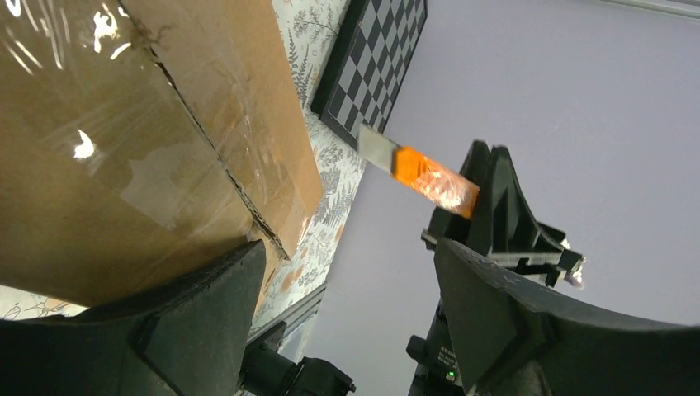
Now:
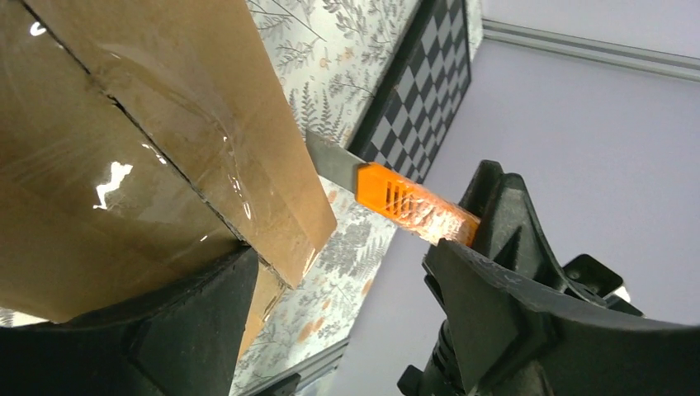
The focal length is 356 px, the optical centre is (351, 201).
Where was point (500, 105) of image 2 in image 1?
[456, 40]
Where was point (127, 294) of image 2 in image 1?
on the gripper
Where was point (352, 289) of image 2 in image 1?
[326, 236]
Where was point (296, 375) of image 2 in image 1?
[282, 323]
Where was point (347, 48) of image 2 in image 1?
out of view
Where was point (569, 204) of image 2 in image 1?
[524, 135]
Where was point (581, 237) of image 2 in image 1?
[535, 165]
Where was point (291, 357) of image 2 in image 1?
[276, 307]
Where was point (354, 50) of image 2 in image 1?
out of view
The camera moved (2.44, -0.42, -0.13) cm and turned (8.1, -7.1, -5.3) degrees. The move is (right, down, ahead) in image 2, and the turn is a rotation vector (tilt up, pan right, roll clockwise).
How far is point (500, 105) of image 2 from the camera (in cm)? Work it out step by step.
In image 1: (456, 40)
Lens distortion: small
Without the rotation = (456, 40) rotated by (-8.1, 7.1, 5.3) degrees = (512, 104)
Shift in x = 512 − 500 = 12 px
Pixels from centre = 512 − 351 = 161 px
Depth = (focal length × move right − pixels from centre × move ahead) / shift = (356 × 2.44 − 161 × (-0.13)) / 12 = (868.64 − (-20.93)) / 12 = 889.57 / 12 = 74.1 cm
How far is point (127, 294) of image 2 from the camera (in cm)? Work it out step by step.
In image 1: it moves with the camera, so can't triangulate
Estimated depth ≈ 10.1 cm
